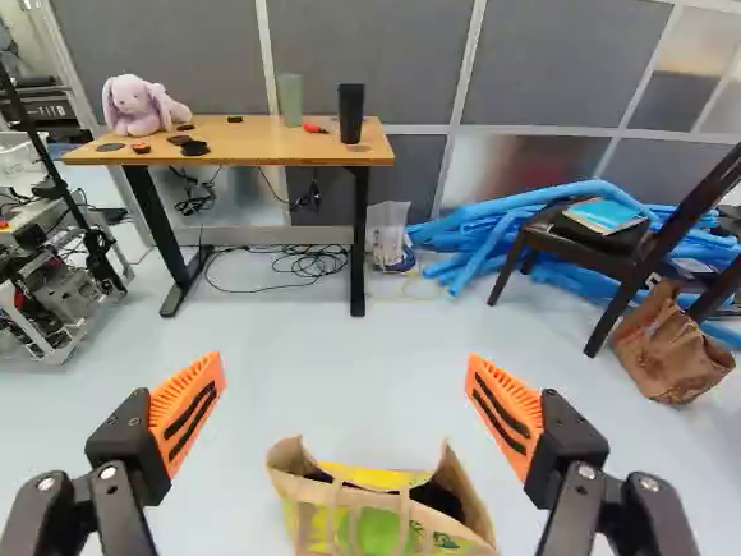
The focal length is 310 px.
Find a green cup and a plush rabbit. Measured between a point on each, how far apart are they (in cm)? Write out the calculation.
Green cup: pixel (291, 100), depth ≈ 113.8 cm
Plush rabbit: pixel (134, 106), depth ≈ 102.0 cm
Offset in the image plane ≈ 52.2 cm
Depth offset = 113.8 − 102.0 = 11.8 cm
Distance = √(offset in the image plane² + depth offset²) = √(52.2² + 11.8²) = 53.5 cm
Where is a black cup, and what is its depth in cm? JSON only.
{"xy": [351, 113], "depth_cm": 95.9}
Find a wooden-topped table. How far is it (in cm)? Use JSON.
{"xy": [270, 137], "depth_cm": 108.7}
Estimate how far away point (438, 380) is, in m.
1.152
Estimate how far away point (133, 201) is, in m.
1.634
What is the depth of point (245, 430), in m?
1.006
